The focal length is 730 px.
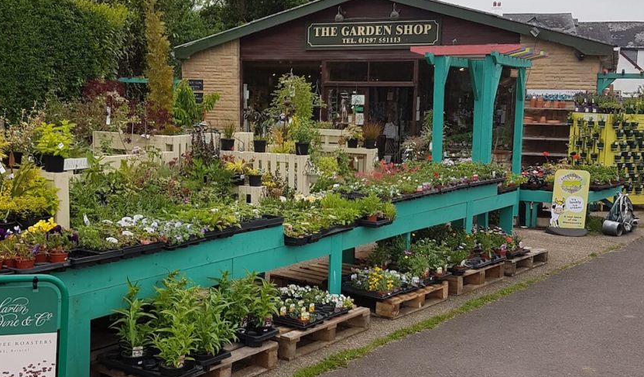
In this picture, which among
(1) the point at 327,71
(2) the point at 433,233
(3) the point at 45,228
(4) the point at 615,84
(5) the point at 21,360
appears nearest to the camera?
(5) the point at 21,360

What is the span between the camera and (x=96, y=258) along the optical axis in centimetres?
482

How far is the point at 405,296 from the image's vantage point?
7478mm

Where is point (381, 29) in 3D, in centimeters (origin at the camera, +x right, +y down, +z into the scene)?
(135, -364, 1664)

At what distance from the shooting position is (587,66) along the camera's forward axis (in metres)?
14.9

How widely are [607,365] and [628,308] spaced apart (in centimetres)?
203

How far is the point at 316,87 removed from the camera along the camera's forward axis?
17.7 m

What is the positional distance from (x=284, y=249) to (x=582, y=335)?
2953mm

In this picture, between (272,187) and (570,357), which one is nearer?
(570,357)

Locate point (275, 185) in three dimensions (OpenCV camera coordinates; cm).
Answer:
(-56, -4, 864)

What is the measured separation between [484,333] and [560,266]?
3.55m

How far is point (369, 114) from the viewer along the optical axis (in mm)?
17210

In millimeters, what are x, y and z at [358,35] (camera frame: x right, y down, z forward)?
(851, -3537, 16889)

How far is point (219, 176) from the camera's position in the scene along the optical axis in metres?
8.10

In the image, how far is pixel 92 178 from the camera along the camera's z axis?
6960 millimetres

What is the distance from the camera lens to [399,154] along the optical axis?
17.2 metres

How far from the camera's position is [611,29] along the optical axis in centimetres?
5256

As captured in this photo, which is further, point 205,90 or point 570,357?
point 205,90

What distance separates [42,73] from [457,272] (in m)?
9.19

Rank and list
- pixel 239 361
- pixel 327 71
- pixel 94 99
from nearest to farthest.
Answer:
1. pixel 239 361
2. pixel 94 99
3. pixel 327 71

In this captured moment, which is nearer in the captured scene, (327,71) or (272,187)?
(272,187)

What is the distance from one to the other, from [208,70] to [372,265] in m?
11.4

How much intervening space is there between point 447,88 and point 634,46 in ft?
131
